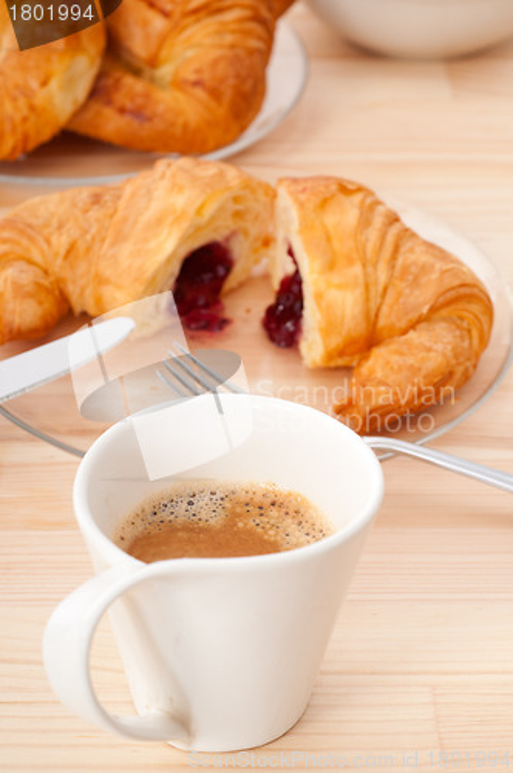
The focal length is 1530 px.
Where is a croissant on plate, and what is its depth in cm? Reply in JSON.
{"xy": [373, 300], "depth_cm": 56.3}
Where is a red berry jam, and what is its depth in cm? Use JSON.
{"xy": [203, 288], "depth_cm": 60.0}
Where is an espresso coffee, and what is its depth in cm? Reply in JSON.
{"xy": [220, 521], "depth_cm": 41.8}
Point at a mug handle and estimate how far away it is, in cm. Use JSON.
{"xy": [78, 651], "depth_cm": 36.4}
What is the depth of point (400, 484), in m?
0.507
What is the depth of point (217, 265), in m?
0.603
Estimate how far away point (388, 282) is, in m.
0.567
